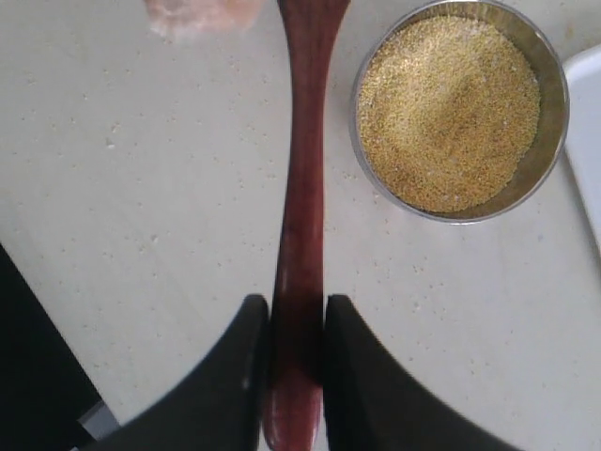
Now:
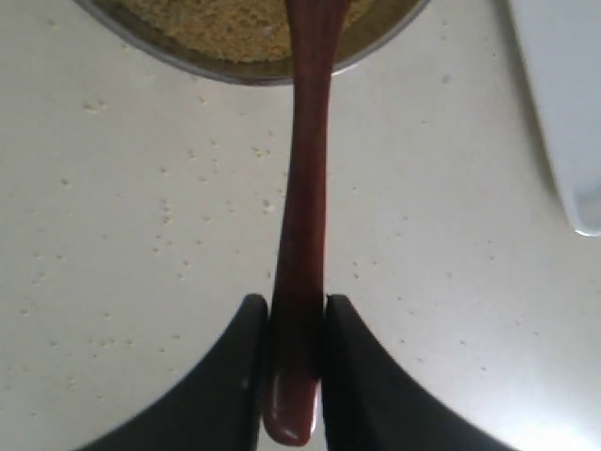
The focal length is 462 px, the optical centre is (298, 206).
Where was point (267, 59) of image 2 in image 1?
[444, 211]
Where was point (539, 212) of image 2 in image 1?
out of view
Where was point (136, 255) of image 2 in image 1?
hidden
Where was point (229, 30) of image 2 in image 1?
[427, 196]
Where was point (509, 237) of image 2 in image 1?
[592, 362]
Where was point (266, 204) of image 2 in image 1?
[415, 305]
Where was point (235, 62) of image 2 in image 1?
[428, 211]
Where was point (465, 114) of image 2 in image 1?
[555, 263]
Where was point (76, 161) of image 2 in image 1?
hidden
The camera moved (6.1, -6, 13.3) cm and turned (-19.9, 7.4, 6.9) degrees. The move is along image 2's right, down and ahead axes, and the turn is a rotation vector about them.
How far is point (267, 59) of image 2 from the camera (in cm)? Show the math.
Same point in image 1: (444, 211)
Lens distortion: small
Without the rotation = (444, 211) rotated by (19.9, -7.4, -6.9) degrees = (377, 32)
Parallax in x = 377 − 267 = 110 px
Pixels from centre = 377 − 298 = 79 px
Depth = (focal length × move right − pixels from centre × move ahead) ÷ parallax = (462 × 6.1 − 79 × 13.3) ÷ 110 = (2818.2 − 1050.7) ÷ 110 = 1767.5 ÷ 110 = 16.1 cm
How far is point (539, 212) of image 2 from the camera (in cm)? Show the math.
Same point in image 1: out of view, so can't triangulate
Depth ≈ 28.8 cm
